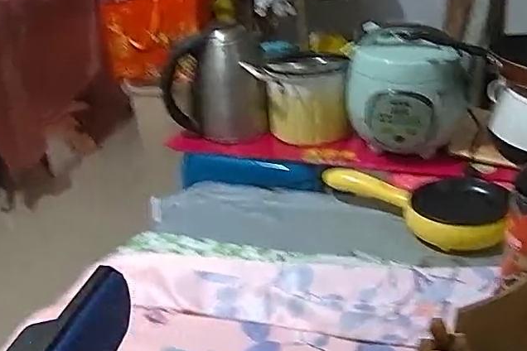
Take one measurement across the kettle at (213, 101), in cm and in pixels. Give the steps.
Real size ≈ 22.6 cm
Endpoints: (208, 28), (217, 142)
Size in the image = √((217 - 208)² + (142 - 28)²) = 114 px
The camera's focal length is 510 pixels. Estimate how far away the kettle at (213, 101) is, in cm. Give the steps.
Depth = focal length · real size / size in the image = 510 · 22.6 / 114 = 101.1 cm
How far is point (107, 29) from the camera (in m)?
1.885
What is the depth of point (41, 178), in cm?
179.1
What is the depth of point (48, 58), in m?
1.615
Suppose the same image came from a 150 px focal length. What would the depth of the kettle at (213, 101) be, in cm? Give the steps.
Depth = focal length · real size / size in the image = 150 · 22.6 / 114 = 29.7 cm
